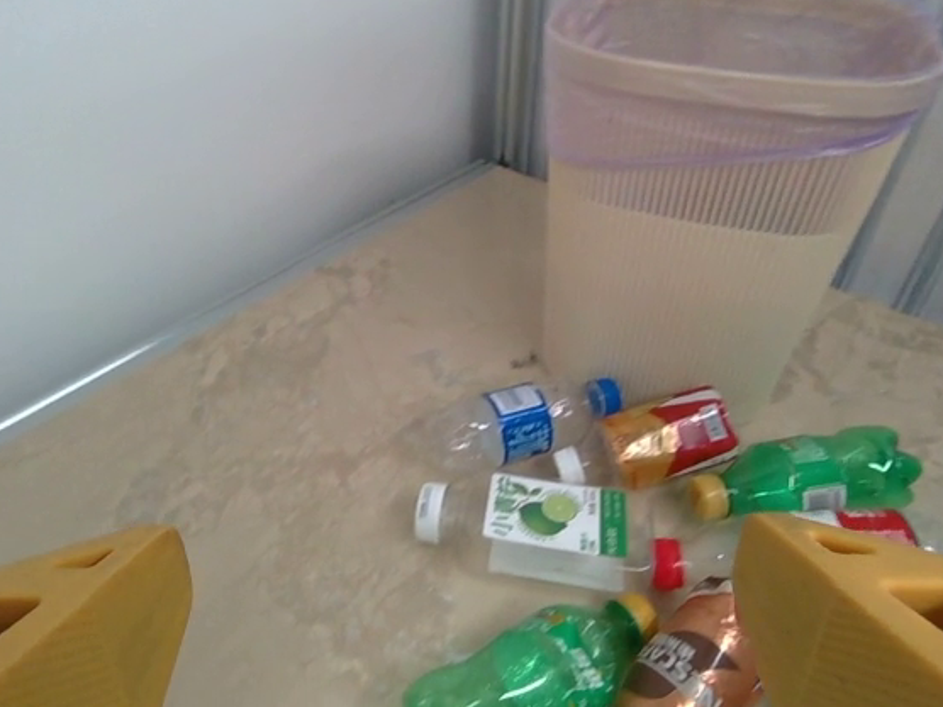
If the camera image is displayed rotated a half-turn, which side, right or left, would the red label at (704,433) be on relative to the white-and-green label at (545,523)? left
If the red label at (704,433) had been mistakenly moved to exactly where the blue label at (511,414) is, which way would it need to go back in the image, right or left? right
